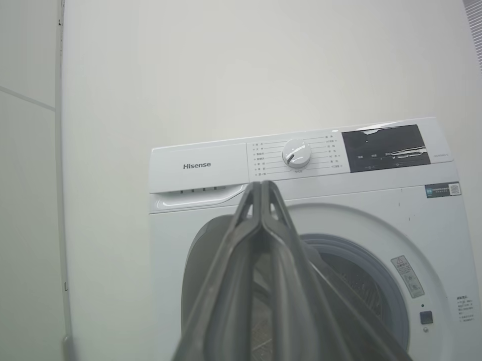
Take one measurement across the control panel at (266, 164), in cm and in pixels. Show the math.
Actual size ≈ 59.3 cm
Opposite edges: (149, 178), (447, 144)
Size in the image = sqrt((447 - 149)^2 + (178 - 144)^2) = 300 px
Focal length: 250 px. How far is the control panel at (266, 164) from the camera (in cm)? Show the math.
Distance from the camera = focal length * actual size / size in the image = 250 * 59.3 / 300 = 49.4 cm
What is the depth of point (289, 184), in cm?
47.5
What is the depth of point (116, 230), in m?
1.072
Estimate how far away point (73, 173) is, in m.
1.109
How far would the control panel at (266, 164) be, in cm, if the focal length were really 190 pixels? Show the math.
Distance from the camera = focal length * actual size / size in the image = 190 * 59.3 / 300 = 37.6 cm
